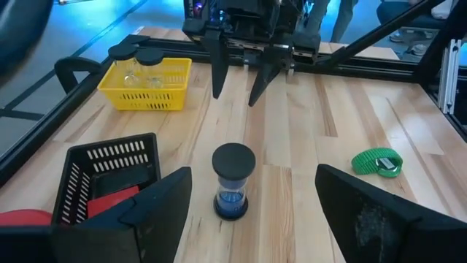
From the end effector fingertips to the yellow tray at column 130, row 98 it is 38.2 centimeters.
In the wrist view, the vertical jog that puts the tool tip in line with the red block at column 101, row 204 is 12.7 centimeters down.
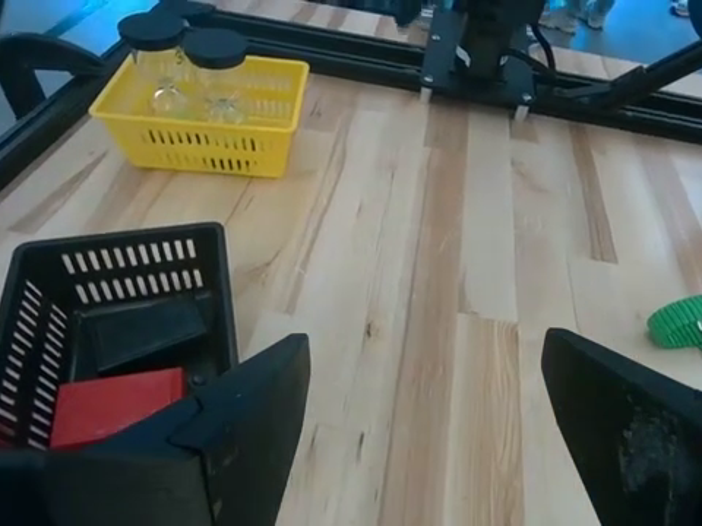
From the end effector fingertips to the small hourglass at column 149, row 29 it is 36.3 centimeters.
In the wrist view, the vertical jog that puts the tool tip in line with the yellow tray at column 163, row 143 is 2.0 centimeters up.
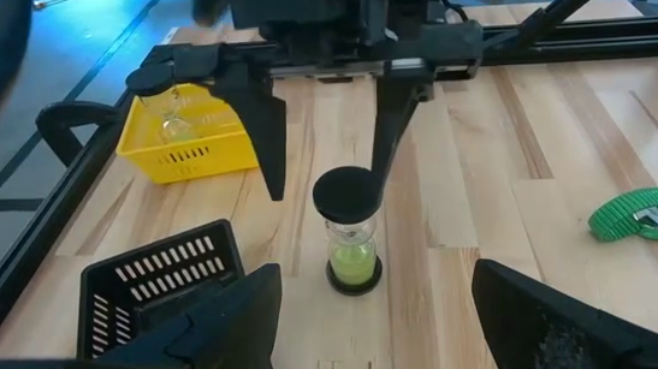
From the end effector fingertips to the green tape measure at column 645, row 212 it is 32.2 centimeters.
